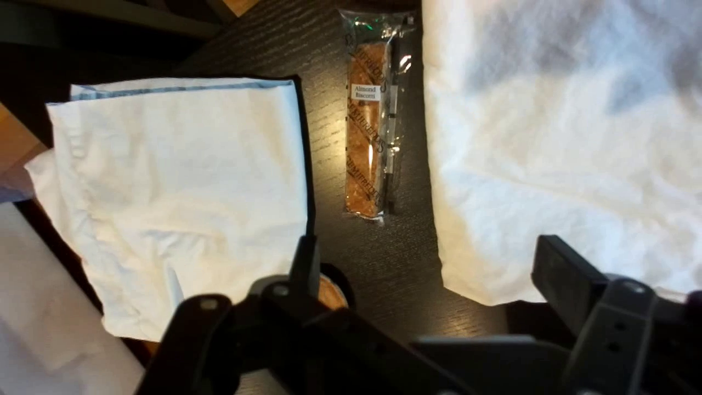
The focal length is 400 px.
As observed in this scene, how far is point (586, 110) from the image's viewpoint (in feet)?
0.84

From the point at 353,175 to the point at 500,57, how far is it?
0.437ft

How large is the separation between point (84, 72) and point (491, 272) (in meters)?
0.41

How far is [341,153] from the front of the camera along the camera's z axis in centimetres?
32.9

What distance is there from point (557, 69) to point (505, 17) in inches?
1.80

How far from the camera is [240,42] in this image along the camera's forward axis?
0.32 m

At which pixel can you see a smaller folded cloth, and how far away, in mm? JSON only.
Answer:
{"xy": [187, 181], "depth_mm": 347}

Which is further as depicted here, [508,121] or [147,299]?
[147,299]

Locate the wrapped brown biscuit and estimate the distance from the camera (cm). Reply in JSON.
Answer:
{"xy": [364, 131], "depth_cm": 29.5}

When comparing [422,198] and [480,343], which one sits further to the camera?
[422,198]

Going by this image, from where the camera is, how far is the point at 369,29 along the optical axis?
28.6 centimetres

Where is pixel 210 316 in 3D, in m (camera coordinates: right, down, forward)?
(-0.036, 0.030, 0.103)

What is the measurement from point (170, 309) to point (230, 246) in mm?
113

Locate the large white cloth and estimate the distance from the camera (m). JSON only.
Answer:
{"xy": [549, 192], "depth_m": 0.278}

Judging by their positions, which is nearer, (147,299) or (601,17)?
(601,17)

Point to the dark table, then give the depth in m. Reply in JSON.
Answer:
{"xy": [390, 258], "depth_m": 0.357}

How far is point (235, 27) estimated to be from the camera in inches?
12.31

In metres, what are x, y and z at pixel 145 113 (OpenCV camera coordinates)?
(-0.177, -0.073, 0.344)

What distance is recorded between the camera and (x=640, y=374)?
0.08 m

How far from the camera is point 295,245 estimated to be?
1.159ft

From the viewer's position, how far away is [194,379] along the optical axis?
3.26 inches
